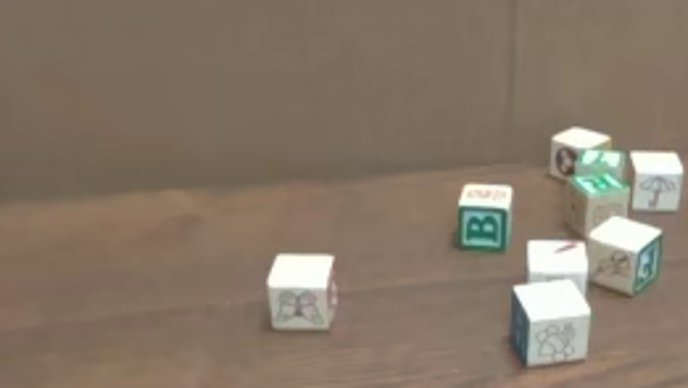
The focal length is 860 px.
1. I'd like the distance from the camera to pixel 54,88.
23.9 in.
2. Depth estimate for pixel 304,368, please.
16.5 in.
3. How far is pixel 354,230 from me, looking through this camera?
21.6 in.
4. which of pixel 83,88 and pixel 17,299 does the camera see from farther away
Pixel 83,88.
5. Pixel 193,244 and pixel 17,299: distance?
4.2 in.
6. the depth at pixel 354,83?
24.0 in.
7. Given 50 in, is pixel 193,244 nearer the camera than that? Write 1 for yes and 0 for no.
1
